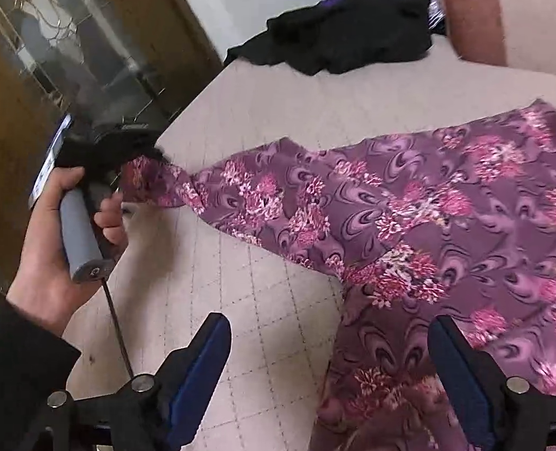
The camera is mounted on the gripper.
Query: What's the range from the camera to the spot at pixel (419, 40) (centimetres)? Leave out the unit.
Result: 44.8
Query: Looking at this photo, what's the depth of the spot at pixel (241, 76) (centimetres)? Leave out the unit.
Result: 77.9
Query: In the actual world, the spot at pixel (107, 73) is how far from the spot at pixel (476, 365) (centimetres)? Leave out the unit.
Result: 109.9
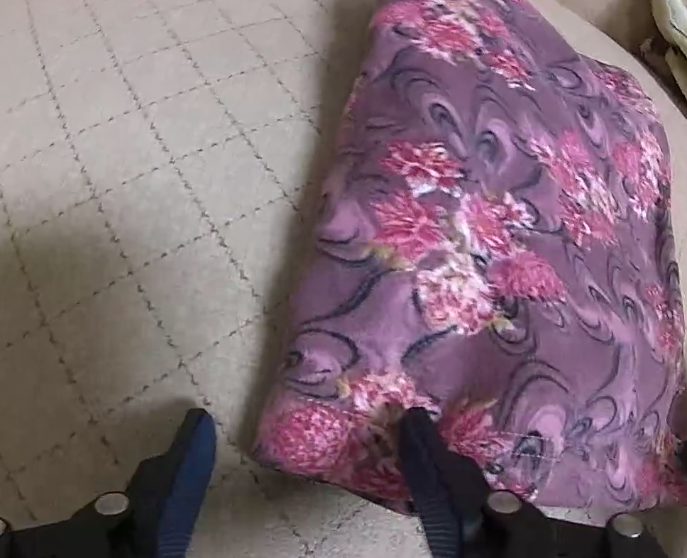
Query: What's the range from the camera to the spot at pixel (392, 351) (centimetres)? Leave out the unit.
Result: 12.0
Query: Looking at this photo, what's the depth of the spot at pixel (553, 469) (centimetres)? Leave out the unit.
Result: 11.6
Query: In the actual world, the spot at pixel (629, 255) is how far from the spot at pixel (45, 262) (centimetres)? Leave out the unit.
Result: 24.8
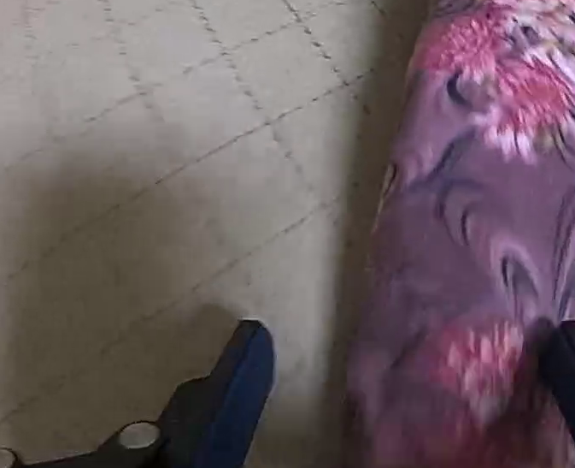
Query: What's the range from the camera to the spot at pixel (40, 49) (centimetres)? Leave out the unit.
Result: 16.7
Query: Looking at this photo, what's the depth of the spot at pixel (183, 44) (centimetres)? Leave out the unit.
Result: 17.3
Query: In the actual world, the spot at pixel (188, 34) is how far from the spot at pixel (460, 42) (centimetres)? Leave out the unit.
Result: 9.8
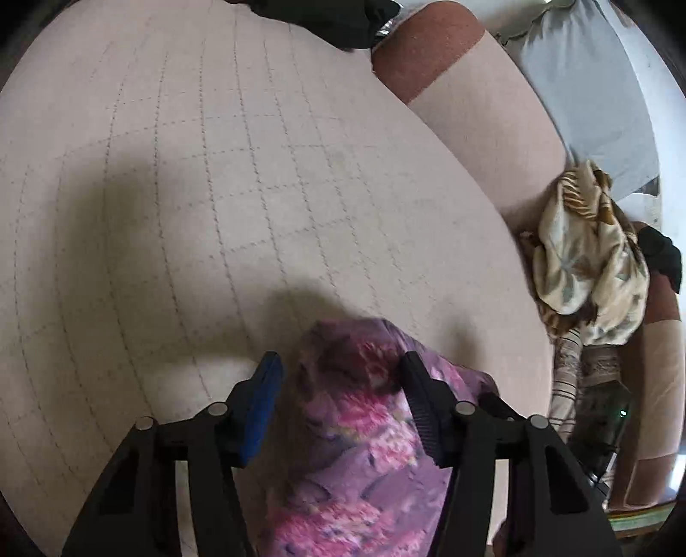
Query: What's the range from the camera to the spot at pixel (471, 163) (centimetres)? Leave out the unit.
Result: 39.5
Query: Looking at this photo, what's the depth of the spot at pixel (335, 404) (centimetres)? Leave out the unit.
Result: 9.9
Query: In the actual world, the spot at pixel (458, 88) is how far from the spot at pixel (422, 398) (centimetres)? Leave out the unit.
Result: 44.3
